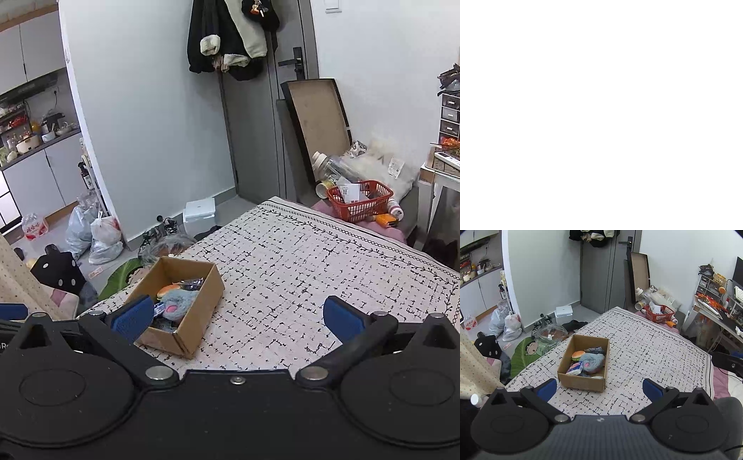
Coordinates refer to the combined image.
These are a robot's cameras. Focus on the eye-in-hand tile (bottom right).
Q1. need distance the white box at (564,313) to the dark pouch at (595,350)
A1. 106.1 centimeters

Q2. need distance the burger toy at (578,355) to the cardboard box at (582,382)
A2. 14.3 centimeters

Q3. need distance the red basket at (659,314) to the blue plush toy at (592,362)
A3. 62.0 centimeters

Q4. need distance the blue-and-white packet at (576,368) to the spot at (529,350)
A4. 97.4 centimeters

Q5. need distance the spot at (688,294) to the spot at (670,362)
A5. 78.5 centimeters

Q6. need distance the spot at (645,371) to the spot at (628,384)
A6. 10.4 centimeters

